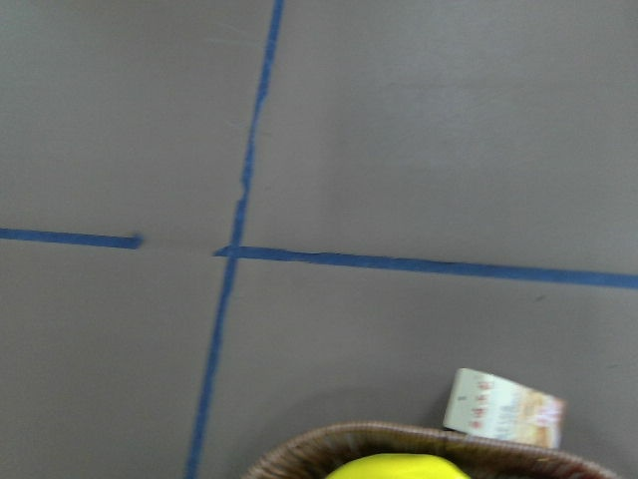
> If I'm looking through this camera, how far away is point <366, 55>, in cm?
About 41.4 centimeters
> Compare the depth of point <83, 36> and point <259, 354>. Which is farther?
Point <83, 36>
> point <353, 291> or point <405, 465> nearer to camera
Point <405, 465>
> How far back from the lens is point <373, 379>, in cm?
About 34.8 centimeters
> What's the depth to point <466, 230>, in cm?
About 36.2 centimeters
